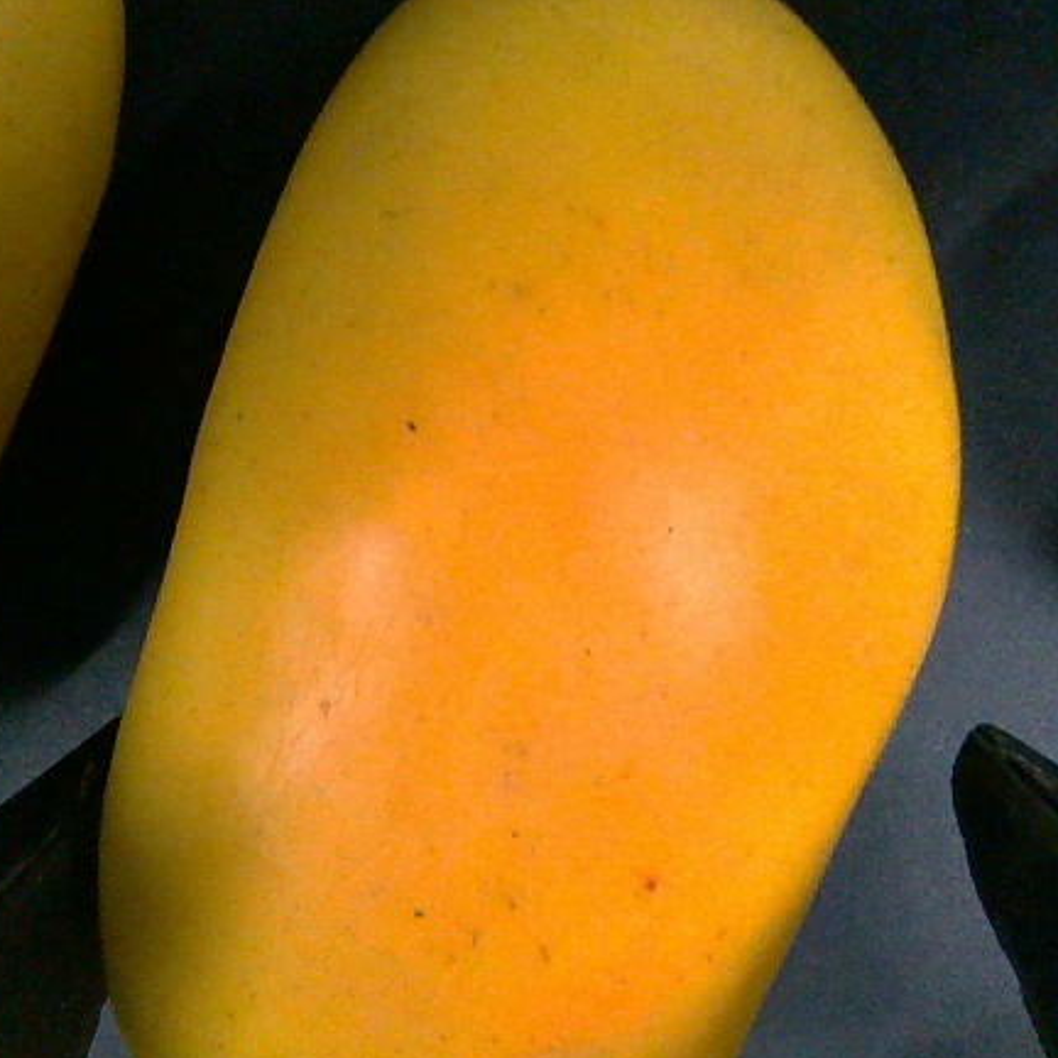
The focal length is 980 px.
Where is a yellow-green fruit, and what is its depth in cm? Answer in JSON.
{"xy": [557, 584], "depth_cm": 6.5}
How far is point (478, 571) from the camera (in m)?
0.065
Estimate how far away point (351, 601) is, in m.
0.065
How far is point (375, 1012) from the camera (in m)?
0.067
